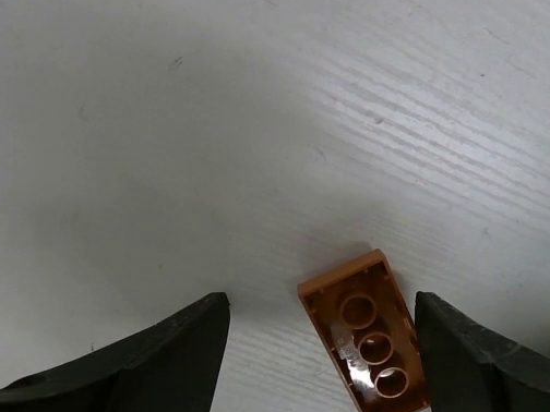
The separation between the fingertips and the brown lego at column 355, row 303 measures 13 mm.
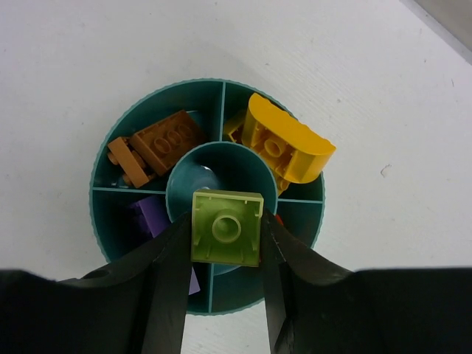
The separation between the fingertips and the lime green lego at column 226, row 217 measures 14 mm.
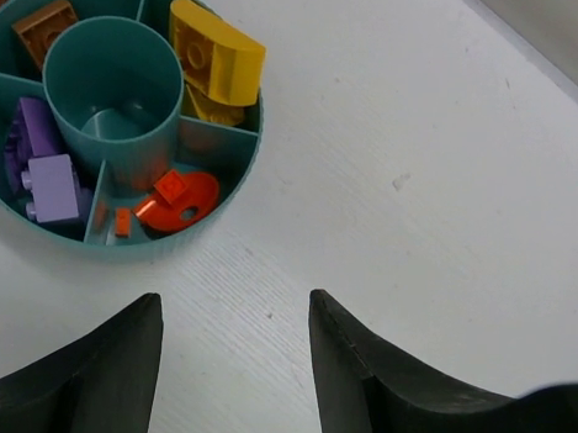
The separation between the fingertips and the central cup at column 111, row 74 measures 175 mm.
